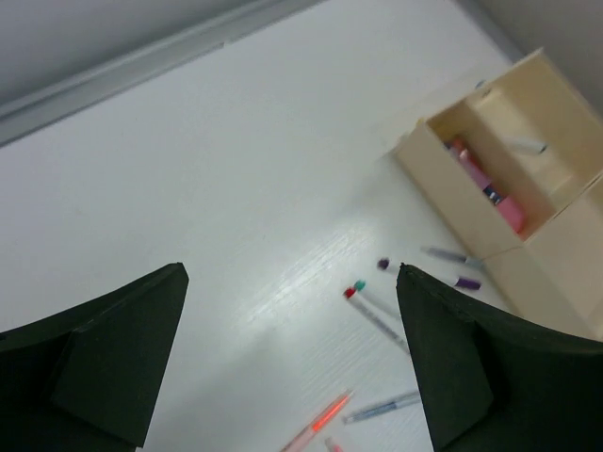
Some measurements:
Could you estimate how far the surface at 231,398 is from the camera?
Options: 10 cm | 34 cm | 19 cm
34 cm
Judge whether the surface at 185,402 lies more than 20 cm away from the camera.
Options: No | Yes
Yes
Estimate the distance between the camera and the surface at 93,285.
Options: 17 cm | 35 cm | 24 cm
35 cm
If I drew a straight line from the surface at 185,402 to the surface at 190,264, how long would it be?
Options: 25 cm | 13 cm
13 cm
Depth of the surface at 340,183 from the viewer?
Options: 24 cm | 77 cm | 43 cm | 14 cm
43 cm
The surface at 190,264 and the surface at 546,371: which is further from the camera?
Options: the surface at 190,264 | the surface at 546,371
the surface at 190,264
